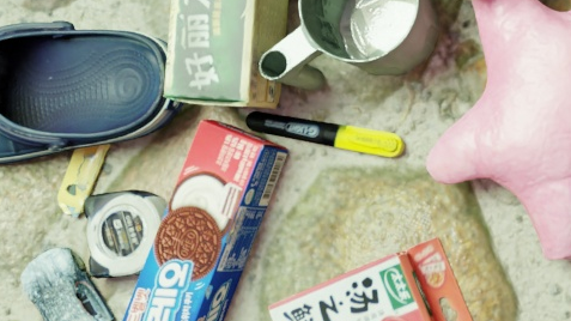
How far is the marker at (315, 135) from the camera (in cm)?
82.0
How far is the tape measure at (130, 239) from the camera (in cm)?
83.4
